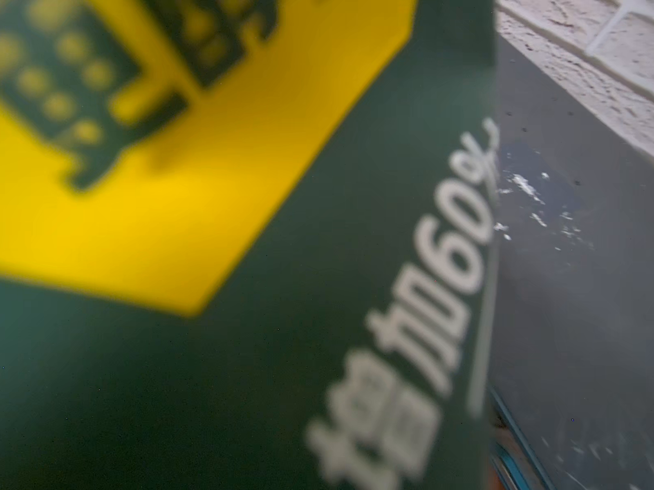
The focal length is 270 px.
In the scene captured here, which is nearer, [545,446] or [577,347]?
[545,446]

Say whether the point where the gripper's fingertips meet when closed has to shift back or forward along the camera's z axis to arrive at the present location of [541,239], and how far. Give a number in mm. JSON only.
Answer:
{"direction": "forward", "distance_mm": 120}

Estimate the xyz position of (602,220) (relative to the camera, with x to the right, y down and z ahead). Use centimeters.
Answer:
(23.7, -2.0, 23.2)

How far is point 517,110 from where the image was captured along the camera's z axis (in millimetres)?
295

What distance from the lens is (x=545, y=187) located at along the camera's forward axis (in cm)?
24.4

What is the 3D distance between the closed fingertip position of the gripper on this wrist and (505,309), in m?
0.149

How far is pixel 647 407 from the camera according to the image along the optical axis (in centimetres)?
16.4

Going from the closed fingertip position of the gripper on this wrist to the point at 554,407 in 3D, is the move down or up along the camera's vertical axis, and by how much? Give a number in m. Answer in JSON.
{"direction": "down", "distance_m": 0.039}

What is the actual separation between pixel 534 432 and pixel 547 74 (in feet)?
1.335

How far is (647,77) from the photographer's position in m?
0.290

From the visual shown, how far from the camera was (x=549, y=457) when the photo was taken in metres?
0.148

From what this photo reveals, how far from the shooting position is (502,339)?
175mm

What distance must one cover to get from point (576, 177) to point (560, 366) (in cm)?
18.0

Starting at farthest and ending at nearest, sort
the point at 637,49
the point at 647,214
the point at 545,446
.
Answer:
1. the point at 637,49
2. the point at 647,214
3. the point at 545,446

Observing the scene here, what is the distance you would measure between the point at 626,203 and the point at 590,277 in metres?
0.102

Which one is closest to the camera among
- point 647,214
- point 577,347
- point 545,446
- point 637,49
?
point 545,446

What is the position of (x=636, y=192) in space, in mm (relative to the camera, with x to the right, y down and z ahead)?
(291, -46, 252)

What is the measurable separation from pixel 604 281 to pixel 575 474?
0.131 m

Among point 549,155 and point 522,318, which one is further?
point 549,155

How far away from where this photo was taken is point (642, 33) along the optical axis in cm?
27.6

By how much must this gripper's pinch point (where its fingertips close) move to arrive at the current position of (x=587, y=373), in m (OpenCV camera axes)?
(0.161, 0.026, 0.074)

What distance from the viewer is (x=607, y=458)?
0.150 m

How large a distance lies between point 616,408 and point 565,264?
89 millimetres

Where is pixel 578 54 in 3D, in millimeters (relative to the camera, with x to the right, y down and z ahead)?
(303, -214, 322)

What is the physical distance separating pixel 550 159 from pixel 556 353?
0.603ft

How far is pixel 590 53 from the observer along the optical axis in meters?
0.314

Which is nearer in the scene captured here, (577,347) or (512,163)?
(577,347)
